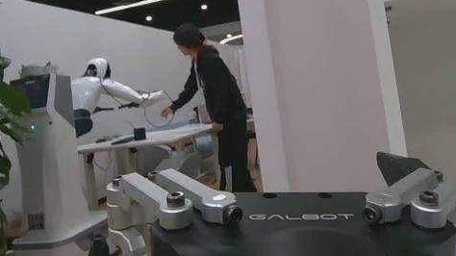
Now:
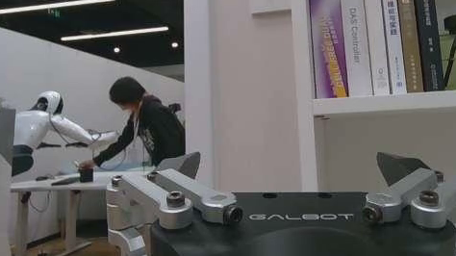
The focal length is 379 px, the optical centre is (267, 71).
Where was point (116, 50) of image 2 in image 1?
[149, 18]
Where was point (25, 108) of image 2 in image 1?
[77, 75]
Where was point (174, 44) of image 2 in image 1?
[204, 6]
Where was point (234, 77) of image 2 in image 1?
out of view
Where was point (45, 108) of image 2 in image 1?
[95, 74]
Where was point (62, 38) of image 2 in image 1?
[96, 12]
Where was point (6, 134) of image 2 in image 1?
[65, 99]
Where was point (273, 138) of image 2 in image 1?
[333, 51]
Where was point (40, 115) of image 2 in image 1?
[92, 80]
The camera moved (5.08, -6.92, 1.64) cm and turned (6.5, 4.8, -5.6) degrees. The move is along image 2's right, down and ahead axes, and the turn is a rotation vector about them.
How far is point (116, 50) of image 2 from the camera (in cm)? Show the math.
Same point in image 1: (149, 18)
Lens distortion: small
With the camera's turn undone = (149, 18) rotated by (-6.5, -4.8, 5.6) degrees = (119, 47)
Disparity in x = 119 − 116 = 3 px, too small to triangulate
Estimated depth ≈ 673.2 cm
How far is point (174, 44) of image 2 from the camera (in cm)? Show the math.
Same point in image 1: (204, 6)
Lens distortion: small
With the camera's turn undone = (204, 6) rotated by (-6.5, -4.8, 5.6) degrees = (177, 41)
Disparity in x = 177 − 174 = 3 px, too small to triangulate
Estimated depth ≈ 660.5 cm
